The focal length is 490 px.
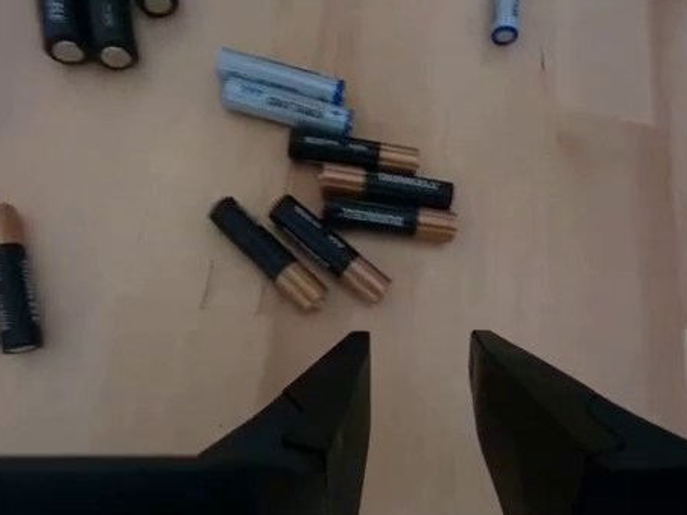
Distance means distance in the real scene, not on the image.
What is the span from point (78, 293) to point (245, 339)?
0.05 m

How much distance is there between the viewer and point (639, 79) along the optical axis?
189 millimetres

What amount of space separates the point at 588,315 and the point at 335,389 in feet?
0.39

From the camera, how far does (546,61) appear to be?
0.615 feet

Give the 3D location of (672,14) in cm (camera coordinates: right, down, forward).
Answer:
(13.9, -10.3, 20.0)

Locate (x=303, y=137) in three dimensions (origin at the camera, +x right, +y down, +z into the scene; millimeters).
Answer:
(-13, -38, 159)

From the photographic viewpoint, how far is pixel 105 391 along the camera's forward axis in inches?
5.57

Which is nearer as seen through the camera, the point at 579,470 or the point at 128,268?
the point at 579,470

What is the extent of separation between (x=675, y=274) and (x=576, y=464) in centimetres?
14.1

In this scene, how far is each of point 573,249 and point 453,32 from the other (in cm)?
9.4

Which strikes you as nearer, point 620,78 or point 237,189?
point 237,189

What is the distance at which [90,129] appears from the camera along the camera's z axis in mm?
164

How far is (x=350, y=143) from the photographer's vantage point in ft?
0.53

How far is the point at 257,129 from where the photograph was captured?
0.17m

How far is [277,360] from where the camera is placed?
0.15 meters

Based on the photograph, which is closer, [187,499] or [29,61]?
[187,499]

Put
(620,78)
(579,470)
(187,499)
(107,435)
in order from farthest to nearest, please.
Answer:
(620,78) → (107,435) → (579,470) → (187,499)

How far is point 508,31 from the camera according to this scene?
18.1 centimetres

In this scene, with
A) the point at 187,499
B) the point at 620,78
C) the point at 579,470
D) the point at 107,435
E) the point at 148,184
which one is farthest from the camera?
the point at 620,78

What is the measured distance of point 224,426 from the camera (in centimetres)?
14.1

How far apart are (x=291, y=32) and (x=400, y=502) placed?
0.530 feet

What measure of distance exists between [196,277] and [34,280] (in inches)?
1.82

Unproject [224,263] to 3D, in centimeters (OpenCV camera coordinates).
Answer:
(-3.7, 0.2, 15.5)
